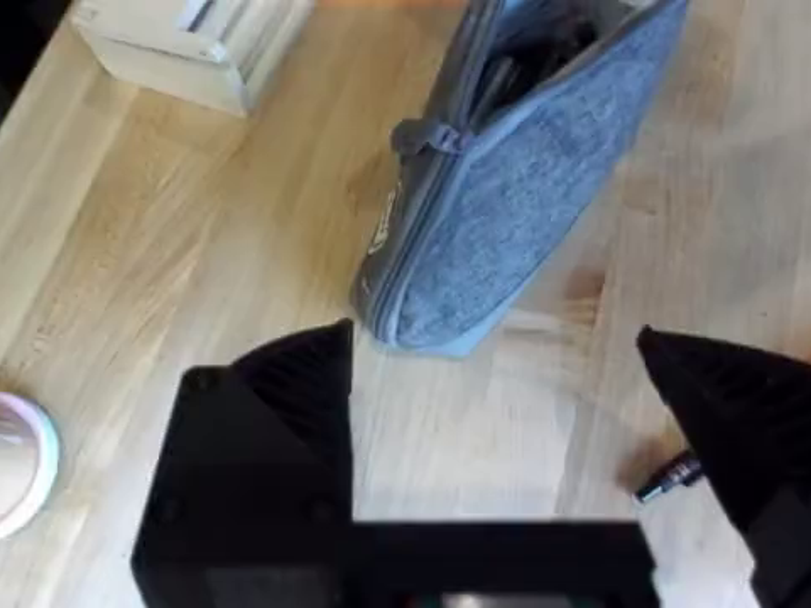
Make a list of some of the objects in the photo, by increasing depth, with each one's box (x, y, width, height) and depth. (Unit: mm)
blue pencil case: [351, 0, 337, 356]; 275 mm
wooden box: [73, 0, 240, 117]; 353 mm

